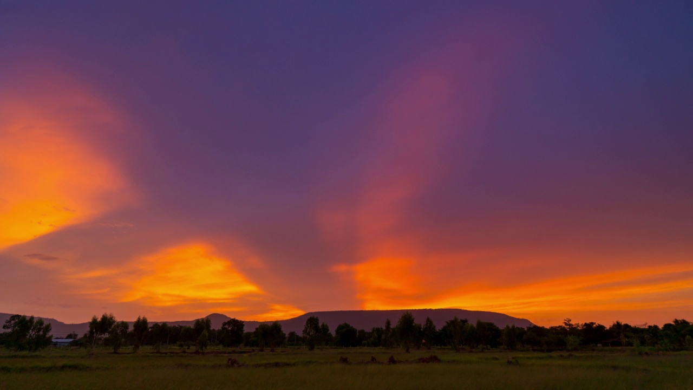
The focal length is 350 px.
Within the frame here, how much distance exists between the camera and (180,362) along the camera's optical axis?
4516cm

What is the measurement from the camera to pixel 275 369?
118 ft

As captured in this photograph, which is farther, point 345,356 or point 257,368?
point 345,356

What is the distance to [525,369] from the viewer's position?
36.3 meters

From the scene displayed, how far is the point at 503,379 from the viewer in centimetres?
2750

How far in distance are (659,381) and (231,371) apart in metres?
35.6

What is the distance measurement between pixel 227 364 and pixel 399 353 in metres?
47.4

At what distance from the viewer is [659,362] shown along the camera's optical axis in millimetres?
46156

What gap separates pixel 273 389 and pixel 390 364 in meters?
23.1

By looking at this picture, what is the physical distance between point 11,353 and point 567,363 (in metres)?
104

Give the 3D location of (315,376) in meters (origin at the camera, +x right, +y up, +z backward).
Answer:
(-2.55, -15.11, -29.23)

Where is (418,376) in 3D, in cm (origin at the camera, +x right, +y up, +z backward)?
(612, -1537, -2966)

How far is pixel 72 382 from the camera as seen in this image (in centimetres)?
2488

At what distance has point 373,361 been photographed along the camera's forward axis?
46.8 metres

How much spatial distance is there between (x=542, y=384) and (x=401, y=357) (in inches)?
1535

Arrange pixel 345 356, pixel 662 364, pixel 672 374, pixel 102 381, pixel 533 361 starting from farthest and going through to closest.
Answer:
pixel 345 356, pixel 533 361, pixel 662 364, pixel 672 374, pixel 102 381

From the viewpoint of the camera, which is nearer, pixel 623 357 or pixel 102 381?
pixel 102 381

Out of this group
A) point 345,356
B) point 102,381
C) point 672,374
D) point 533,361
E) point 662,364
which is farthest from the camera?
point 345,356

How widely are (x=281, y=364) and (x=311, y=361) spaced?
782cm

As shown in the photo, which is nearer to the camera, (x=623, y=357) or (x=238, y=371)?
(x=238, y=371)

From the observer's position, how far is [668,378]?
1107 inches

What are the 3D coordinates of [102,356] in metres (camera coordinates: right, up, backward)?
(-43.04, -28.46, -61.72)

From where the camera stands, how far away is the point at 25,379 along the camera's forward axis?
2667 cm
